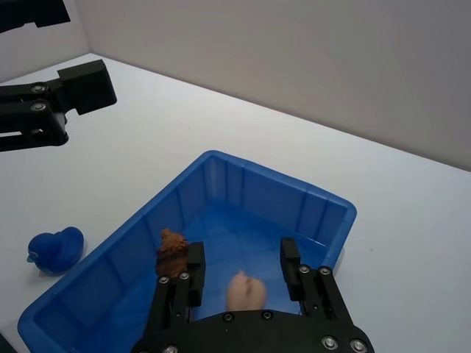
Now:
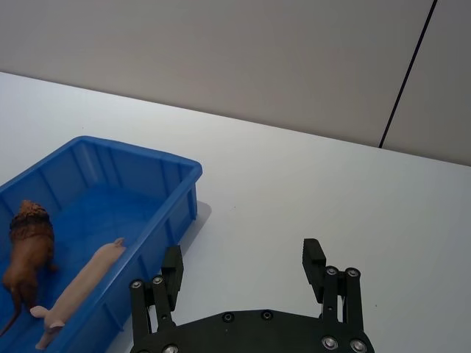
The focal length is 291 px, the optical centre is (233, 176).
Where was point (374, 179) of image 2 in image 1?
out of view
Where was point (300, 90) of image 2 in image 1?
[447, 115]
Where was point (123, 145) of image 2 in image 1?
[259, 168]
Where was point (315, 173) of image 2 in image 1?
[460, 218]
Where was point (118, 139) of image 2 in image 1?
[227, 145]
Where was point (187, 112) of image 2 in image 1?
[296, 120]
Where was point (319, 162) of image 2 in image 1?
[462, 204]
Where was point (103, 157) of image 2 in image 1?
[232, 176]
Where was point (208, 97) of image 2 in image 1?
[323, 107]
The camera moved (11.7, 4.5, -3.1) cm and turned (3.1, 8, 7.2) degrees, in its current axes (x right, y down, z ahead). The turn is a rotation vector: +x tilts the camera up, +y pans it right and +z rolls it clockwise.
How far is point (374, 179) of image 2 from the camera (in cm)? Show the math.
In image 1: out of view, so can't triangulate
Depth by eye ≈ 41.0 cm
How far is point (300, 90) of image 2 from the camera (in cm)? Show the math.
In image 1: (447, 115)
Lens distortion: small
With the camera's turn undone = (447, 115) rotated by (-3.1, -8, -7.2) degrees = (381, 114)
Shift in x = 381 - 300 = 81 px
Pixels from centre = 381 - 233 = 148 px
Depth = (focal length × move right - pixels from centre × move ahead) / shift = (291 × 11.7 - 148 × (-3.1)) / 81 = (3404.7 - (-458.8)) / 81 = 3863.5 / 81 = 47.7 cm
